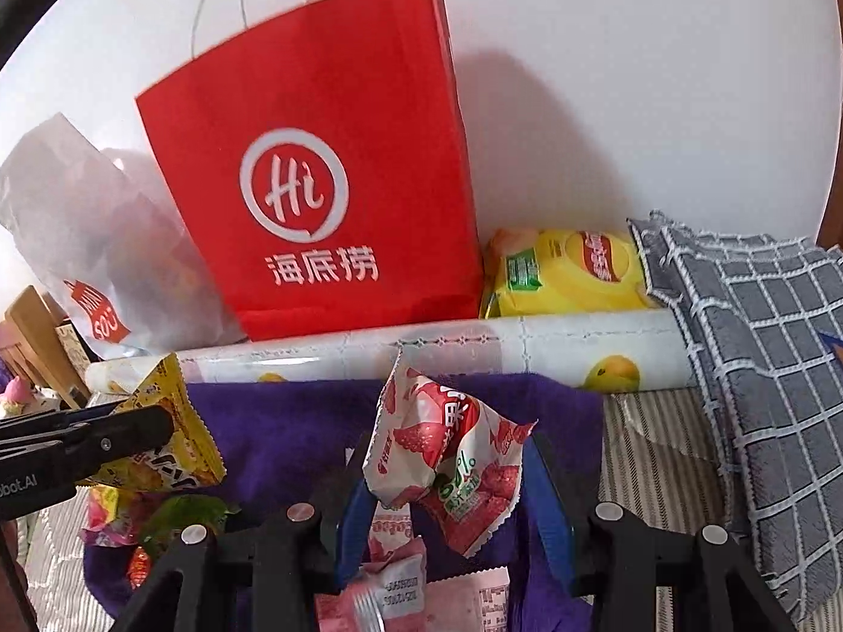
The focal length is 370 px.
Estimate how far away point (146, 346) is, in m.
0.286
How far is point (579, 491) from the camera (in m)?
0.087
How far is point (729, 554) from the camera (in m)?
0.055
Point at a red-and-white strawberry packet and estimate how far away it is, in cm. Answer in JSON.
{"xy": [444, 451], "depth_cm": 11.5}
